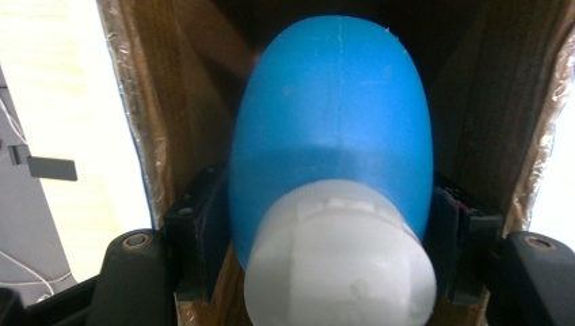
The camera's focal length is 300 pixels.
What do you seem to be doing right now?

I seem to be picking a blue bottle with a white cap out of a cardboard box, or placing it in one.

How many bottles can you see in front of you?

There is one bottle.

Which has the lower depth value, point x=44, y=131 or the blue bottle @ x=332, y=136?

the blue bottle @ x=332, y=136

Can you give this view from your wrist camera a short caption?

Blue bottle between black gripper fingers

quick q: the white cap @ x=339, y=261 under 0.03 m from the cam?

no

